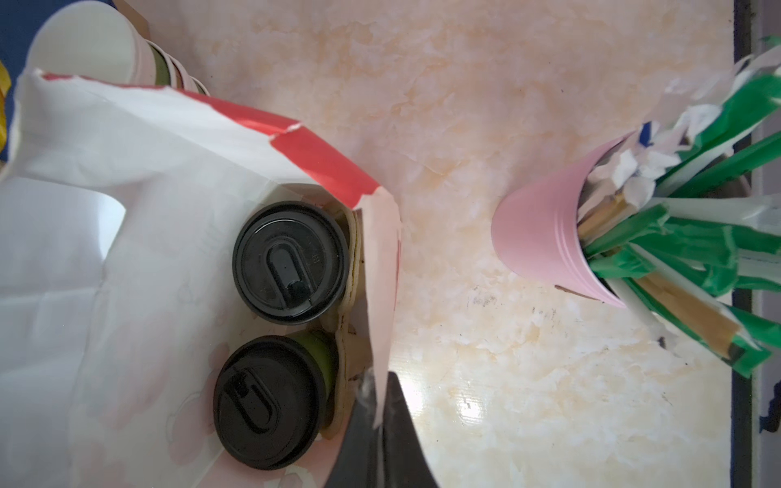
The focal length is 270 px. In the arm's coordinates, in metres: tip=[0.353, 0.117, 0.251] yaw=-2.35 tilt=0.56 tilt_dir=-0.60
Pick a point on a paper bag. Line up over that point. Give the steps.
Paper bag: at (139, 173)
Going straight down, the gripper lands at: (399, 293)
Gap right in the image: about -0.097 m
Gap up in the image: about 0.074 m
Image right, in the arm's axes = (cos(yaw), sin(yaw)) = (cos(-2.35), sin(-2.35)) = (-0.703, -0.711)
Image up, in the arm's axes = (-sin(yaw), cos(yaw)) = (0.711, -0.703)
Move = gap right * image right + gap up * image up = -0.097 * (-0.703, -0.711) + 0.074 * (0.711, -0.703) = (0.121, 0.017) m
Target = tip + move = (0.353, 0.117) + (0.121, 0.017) = (0.474, 0.134) m
Length of the move = sqrt(0.121^2 + 0.017^2) = 0.122 m
Lined up before the move (within 0.02 m)? 0.122 >= 0.02, so no
